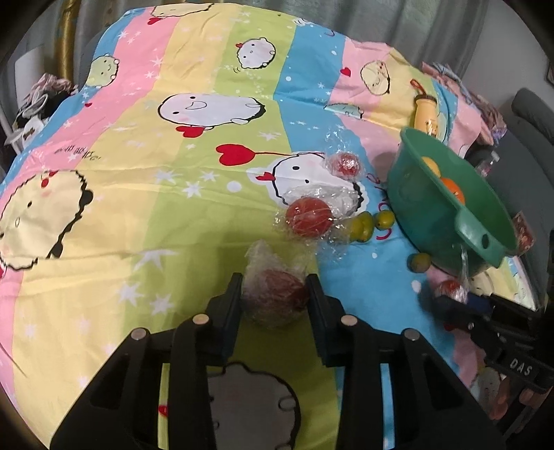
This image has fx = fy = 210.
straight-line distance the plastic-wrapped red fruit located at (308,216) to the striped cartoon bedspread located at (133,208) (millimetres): 134
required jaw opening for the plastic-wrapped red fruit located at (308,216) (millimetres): 32
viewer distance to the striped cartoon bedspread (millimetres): 139
